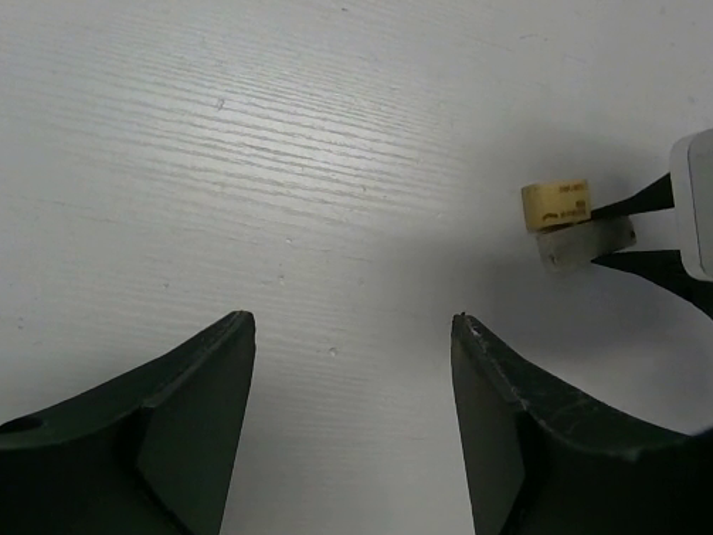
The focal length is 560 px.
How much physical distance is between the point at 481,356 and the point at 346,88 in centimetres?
18.8

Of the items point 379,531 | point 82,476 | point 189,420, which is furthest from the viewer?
point 379,531

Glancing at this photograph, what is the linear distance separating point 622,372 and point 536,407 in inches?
10.44

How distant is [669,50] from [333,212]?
8.83 inches

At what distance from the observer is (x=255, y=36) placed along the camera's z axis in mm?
251

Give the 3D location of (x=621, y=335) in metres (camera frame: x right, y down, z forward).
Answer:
(0.151, 0.039, 0.312)

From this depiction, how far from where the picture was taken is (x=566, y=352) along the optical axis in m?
0.302

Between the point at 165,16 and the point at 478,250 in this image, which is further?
the point at 478,250

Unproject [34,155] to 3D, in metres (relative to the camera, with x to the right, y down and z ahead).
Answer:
(-0.131, -0.046, 0.228)

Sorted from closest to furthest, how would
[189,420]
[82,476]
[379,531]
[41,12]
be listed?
[82,476]
[189,420]
[41,12]
[379,531]

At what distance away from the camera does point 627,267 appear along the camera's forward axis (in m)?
0.271

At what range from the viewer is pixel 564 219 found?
28.5cm

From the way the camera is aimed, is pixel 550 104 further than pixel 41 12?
Yes

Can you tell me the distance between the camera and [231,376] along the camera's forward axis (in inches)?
5.08

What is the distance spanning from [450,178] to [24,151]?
189 millimetres

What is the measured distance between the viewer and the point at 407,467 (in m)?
0.278

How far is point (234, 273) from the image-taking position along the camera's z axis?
0.825 ft

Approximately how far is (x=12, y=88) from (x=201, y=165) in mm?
79

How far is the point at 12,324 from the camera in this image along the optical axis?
22.8cm

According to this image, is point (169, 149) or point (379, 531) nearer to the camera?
point (169, 149)

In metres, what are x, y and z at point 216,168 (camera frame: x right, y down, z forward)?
(-0.062, -0.044, 0.248)

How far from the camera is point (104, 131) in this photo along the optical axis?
0.235 m

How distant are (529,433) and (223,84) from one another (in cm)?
21.8
